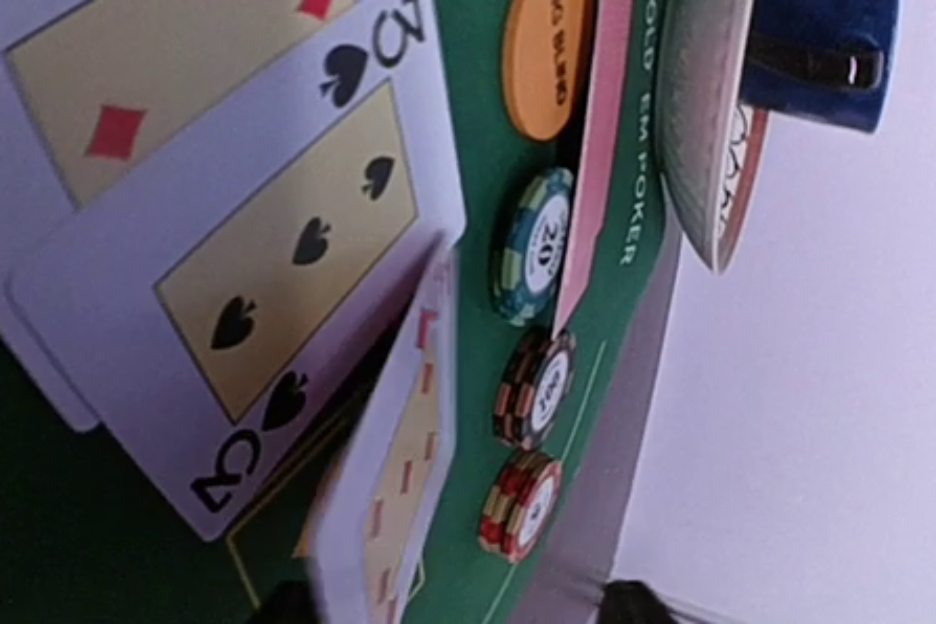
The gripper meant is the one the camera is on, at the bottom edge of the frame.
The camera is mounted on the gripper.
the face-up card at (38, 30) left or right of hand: Left
